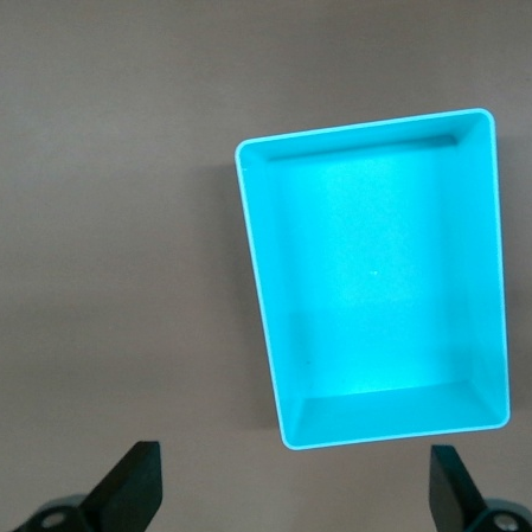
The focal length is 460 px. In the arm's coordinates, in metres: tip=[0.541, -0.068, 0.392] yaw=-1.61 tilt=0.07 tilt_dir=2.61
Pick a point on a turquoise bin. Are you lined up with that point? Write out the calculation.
Turquoise bin: pixel (372, 219)
Spot straight below the gripper: (328, 277)
Offset right in the picture ≈ 0.053 m
Offset up in the picture ≈ 0.068 m
Picture right, in the arm's axes = (cos(yaw), sin(yaw)) = (cos(-1.61), sin(-1.61)) = (-0.039, -0.999)
Picture up, in the arm's axes = (-sin(yaw), cos(yaw)) = (0.999, -0.039)
Move = offset right × picture right + offset up × picture up = 0.053 × (-0.039, -0.999) + 0.068 × (0.999, -0.039) = (0.066, -0.056) m
Target = tip + move = (0.541, -0.068) + (0.066, -0.056) = (0.607, -0.124) m
Length of the move = √(0.066² + (-0.056)²) = 0.087 m
Lined up (within 0.02 m)? 0.087 ≥ 0.02, so no
